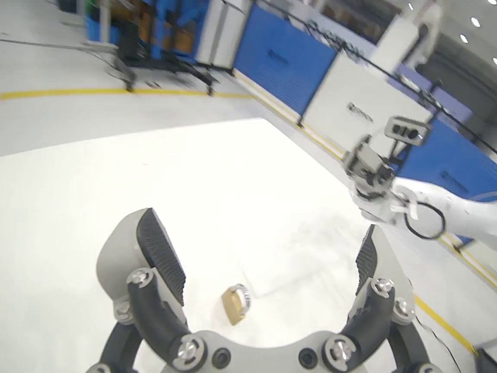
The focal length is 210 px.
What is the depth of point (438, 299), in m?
1.84
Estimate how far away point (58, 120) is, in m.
1.18
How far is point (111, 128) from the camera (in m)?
1.33
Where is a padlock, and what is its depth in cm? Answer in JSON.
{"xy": [234, 305], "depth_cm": 27.0}
